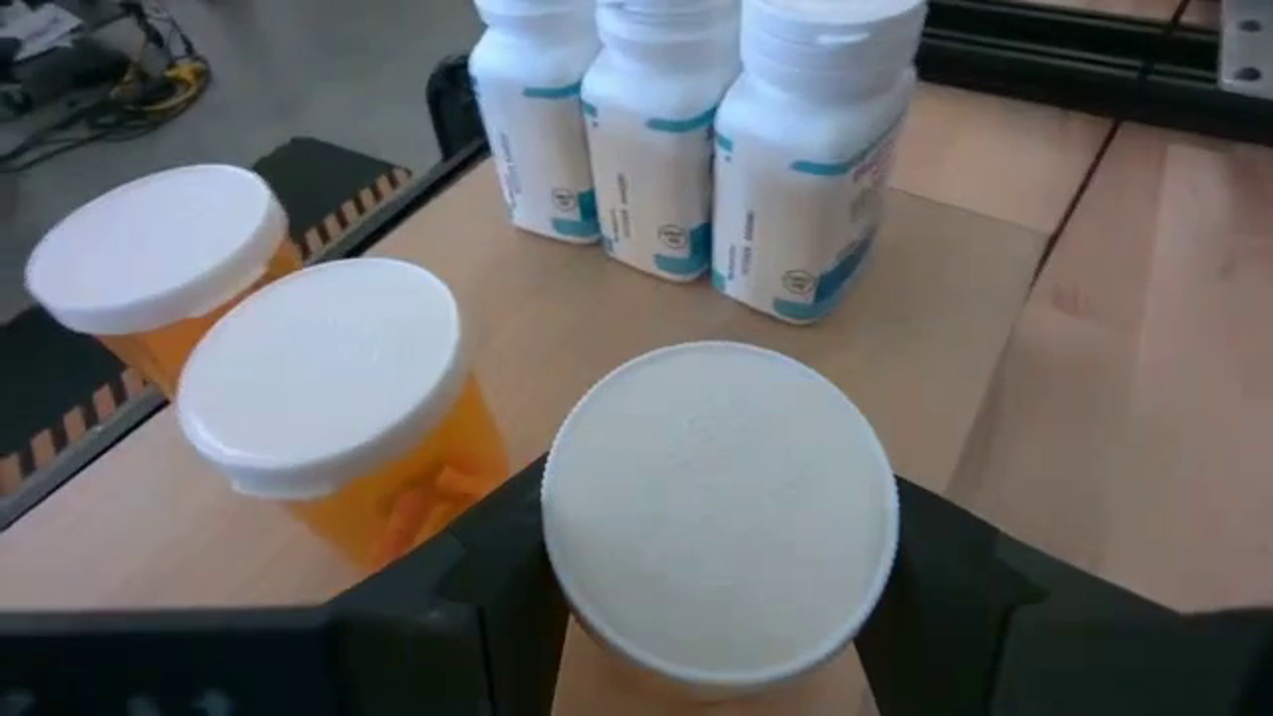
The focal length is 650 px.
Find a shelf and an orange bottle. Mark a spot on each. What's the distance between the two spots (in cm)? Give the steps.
Shelf: pixel (955, 239), depth ≈ 24.0 cm
Orange bottle: pixel (717, 522), depth ≈ 7.5 cm
Gap in the image plane ≈ 12.6 cm
Depth gap = 24.0 − 7.5 = 16.5 cm
Total distance = √(gap in the image plane² + depth gap²) = √(12.6² + 16.5²) = 20.8 cm
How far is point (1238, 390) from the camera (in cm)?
25.9
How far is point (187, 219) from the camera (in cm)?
13.7
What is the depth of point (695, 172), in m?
0.19
